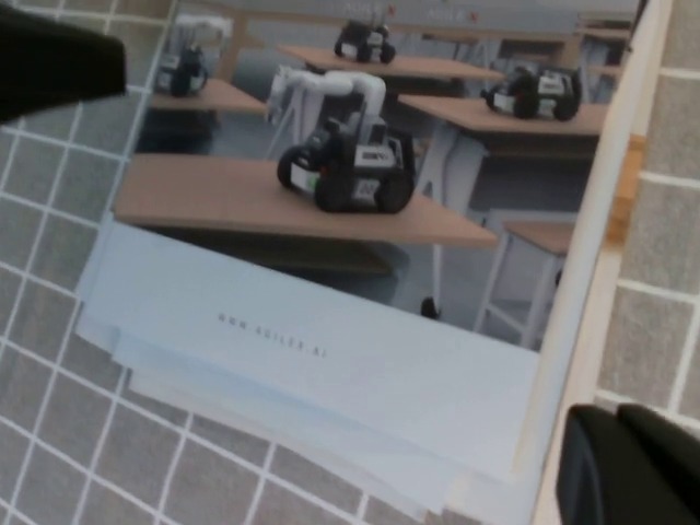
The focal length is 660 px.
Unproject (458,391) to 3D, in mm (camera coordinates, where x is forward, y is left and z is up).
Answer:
(245, -41, -42)

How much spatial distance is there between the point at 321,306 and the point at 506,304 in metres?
0.078

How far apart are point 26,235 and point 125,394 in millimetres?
133

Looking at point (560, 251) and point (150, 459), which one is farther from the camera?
point (150, 459)

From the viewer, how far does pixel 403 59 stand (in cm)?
28.4

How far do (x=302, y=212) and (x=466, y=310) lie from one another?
8.7 cm

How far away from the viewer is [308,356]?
0.909ft

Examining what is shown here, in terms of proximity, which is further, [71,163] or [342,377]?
[71,163]

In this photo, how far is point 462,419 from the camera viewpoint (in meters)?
0.243

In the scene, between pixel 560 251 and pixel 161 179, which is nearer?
pixel 560 251

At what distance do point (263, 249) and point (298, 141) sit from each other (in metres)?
0.051

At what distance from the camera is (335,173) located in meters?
0.288

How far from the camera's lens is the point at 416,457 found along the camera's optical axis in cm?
25.1

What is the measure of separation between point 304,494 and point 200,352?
0.079m

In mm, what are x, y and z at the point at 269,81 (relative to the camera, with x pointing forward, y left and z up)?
(312, 37, 92)

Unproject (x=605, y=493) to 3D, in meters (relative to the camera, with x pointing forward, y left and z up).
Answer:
(0.086, -0.033, -0.028)

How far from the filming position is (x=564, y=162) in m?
0.246

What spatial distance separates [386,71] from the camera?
28.7 centimetres

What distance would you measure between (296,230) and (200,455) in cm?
12.0

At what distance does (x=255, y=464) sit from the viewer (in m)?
0.304

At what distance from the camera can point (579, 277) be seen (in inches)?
9.20
